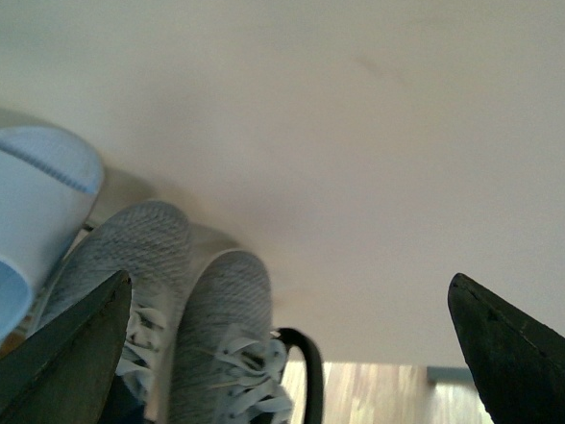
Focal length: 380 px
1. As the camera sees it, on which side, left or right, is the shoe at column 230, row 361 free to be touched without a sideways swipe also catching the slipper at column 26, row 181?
right
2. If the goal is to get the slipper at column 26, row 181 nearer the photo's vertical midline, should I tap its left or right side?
left
